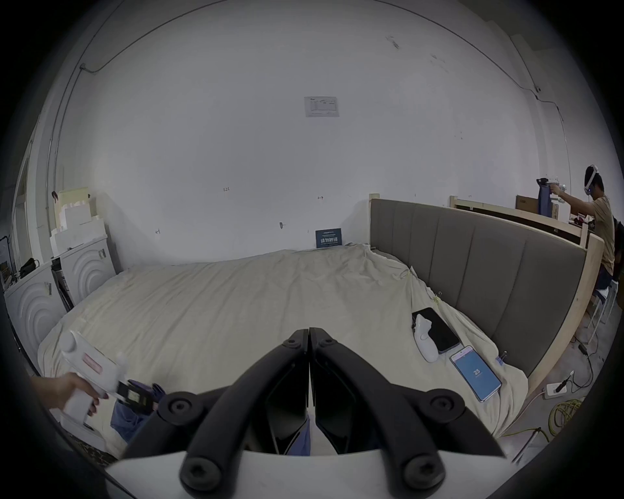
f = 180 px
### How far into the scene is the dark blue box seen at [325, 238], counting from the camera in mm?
1250

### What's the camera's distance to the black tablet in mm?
358

